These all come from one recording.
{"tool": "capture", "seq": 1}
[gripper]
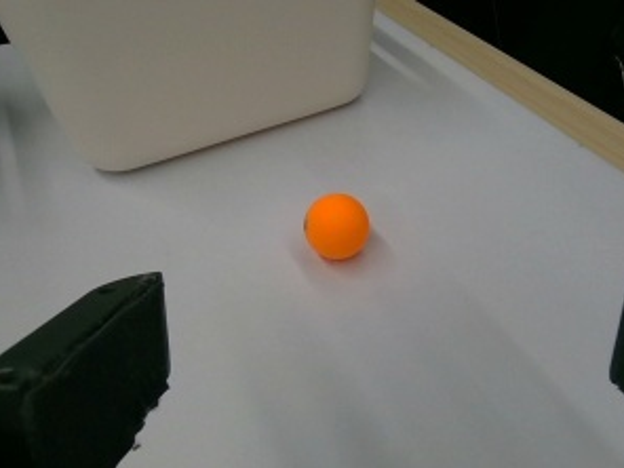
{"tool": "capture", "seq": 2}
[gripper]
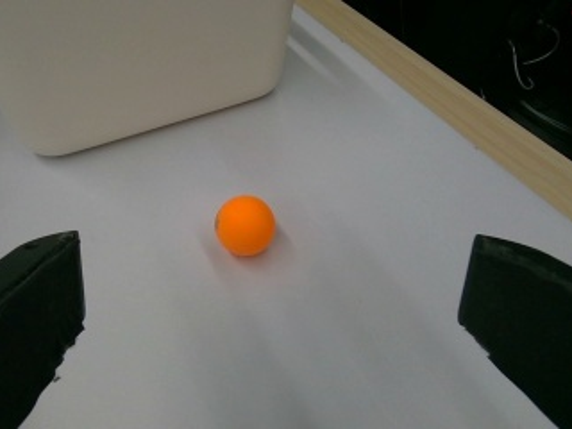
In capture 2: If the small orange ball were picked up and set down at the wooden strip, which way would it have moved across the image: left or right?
right
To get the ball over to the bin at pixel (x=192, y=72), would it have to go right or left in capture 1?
left
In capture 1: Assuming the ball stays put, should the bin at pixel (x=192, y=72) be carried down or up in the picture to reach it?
down
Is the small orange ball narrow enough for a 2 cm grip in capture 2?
no
